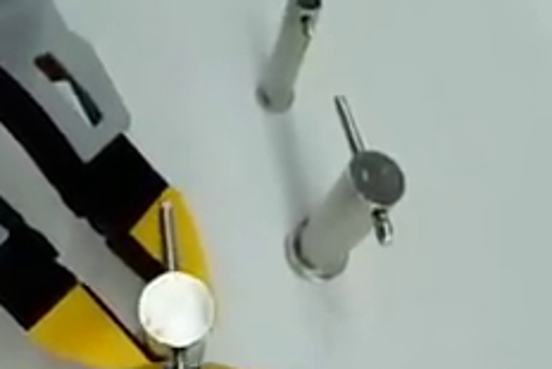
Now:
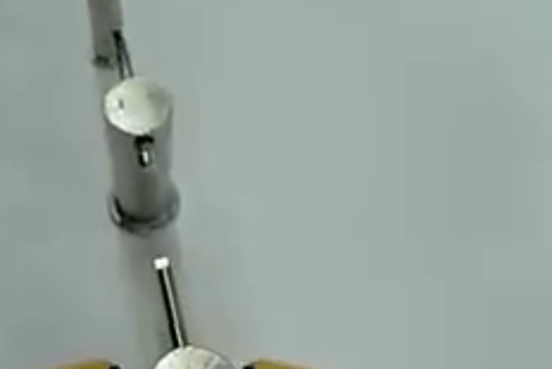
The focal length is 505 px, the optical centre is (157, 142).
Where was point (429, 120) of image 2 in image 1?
[535, 187]
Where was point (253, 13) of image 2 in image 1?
[393, 68]
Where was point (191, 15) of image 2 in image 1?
[340, 63]
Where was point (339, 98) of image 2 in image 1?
[467, 161]
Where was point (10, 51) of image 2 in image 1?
[165, 77]
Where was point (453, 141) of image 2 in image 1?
out of view
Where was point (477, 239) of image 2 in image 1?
out of view
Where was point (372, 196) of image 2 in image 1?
[492, 255]
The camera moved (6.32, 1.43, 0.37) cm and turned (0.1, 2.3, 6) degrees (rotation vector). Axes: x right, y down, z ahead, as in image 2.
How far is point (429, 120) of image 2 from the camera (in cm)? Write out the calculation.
Same point in image 1: (535, 187)
Lens distortion: too large to triangulate
Depth ≈ 21.5 cm
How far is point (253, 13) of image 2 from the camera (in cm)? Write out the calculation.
Same point in image 1: (393, 68)
Lens distortion: too large to triangulate
Depth ≈ 25.0 cm
